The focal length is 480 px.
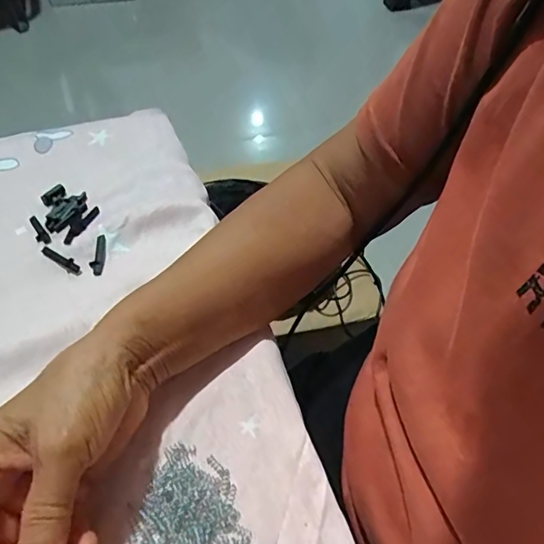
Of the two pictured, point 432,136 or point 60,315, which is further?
point 60,315

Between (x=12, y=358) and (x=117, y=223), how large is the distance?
0.134 m

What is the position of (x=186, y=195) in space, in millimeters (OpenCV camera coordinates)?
(-78, -70, 433)

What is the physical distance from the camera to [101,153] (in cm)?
46.4

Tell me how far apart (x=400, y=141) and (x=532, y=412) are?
182mm

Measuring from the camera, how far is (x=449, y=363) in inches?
10.08

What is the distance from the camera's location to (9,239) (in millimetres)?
399

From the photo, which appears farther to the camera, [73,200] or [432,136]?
[73,200]

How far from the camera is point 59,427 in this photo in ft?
0.760

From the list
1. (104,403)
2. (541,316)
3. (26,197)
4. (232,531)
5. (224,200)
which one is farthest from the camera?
(224,200)

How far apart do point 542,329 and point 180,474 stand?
0.217m

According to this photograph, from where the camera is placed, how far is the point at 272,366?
1.123ft

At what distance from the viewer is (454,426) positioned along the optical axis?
248 mm

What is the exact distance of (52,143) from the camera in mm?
467

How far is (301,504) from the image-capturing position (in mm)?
288

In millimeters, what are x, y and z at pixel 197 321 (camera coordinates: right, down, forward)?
(-48, 32, 308)

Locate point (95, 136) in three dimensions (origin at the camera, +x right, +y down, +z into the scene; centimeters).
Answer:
(-17.6, -13.5, 47.5)

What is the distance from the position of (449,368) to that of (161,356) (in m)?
0.167

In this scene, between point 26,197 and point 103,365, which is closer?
point 103,365

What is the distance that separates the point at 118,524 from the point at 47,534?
0.209 ft

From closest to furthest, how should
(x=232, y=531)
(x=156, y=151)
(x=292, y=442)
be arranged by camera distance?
(x=232, y=531) → (x=292, y=442) → (x=156, y=151)

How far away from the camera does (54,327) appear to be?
1.140 feet

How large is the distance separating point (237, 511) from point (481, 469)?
0.459ft
